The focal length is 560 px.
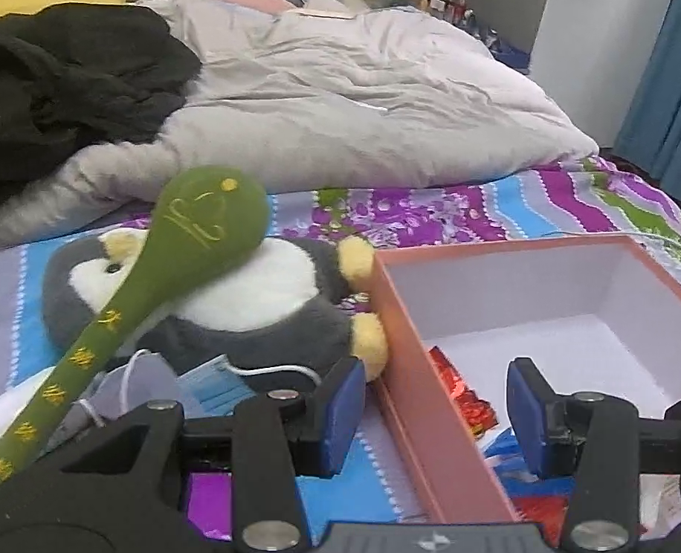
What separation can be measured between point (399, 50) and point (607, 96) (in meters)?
1.45

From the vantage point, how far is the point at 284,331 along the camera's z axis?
17.21 inches

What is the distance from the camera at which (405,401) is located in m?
0.44

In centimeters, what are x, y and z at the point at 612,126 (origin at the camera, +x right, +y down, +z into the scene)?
(124.8, -69.6, 230.1)

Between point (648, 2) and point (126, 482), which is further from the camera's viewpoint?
point (648, 2)

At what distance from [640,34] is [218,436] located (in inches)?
98.95

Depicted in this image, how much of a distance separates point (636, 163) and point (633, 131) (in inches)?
6.06

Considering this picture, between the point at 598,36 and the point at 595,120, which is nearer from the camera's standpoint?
the point at 598,36

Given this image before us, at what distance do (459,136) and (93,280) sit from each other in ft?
2.04

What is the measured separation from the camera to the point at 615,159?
237.2 cm

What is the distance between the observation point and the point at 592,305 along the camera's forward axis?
62.0 cm

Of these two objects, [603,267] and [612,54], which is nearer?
[603,267]

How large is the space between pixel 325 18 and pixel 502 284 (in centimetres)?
88.3

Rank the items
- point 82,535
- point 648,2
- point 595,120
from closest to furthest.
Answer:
point 82,535 < point 648,2 < point 595,120

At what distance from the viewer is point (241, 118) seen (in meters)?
0.71

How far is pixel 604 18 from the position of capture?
1.85 meters

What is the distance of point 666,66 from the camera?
203.5 cm

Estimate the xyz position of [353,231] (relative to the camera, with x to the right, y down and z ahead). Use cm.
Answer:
(1.6, -5.7, 70.9)

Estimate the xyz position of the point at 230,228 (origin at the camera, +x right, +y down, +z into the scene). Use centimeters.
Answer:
(-9.2, -3.9, 45.7)

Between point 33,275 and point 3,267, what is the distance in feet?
0.14

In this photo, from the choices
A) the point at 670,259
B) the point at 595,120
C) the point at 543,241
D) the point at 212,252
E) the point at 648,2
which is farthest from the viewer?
the point at 595,120

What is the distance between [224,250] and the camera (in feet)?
1.49

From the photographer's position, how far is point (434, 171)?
0.79 meters
